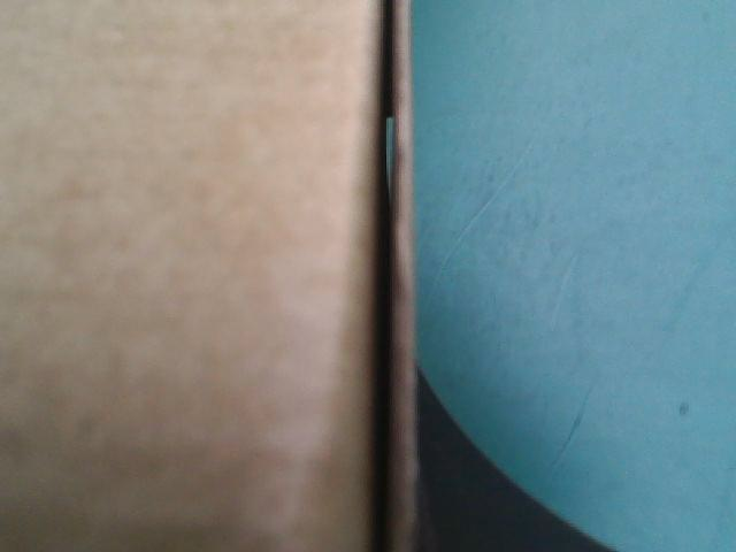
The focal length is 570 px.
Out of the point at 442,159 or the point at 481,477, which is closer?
the point at 481,477

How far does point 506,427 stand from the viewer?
22.2 cm

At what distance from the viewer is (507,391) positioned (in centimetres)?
22.5

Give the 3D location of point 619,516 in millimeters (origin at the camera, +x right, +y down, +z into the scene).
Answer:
(91, 97, 207)

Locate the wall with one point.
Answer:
[184,275]

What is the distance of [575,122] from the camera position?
24.7cm

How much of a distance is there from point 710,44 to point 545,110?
73 mm

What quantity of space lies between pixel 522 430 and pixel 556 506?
28 millimetres

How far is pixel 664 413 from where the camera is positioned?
0.212 metres

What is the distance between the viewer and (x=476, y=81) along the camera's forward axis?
0.262 metres

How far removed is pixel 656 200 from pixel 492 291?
0.245 ft

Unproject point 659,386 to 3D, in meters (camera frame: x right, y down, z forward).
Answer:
(0.110, 0.052, 0.214)

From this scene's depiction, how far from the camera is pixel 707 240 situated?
22.3cm

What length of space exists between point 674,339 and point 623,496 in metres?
0.061

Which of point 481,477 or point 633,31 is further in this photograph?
point 633,31

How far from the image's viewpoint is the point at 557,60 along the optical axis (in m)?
0.257

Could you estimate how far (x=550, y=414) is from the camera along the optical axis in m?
0.220

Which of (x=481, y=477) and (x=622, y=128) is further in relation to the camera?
(x=622, y=128)
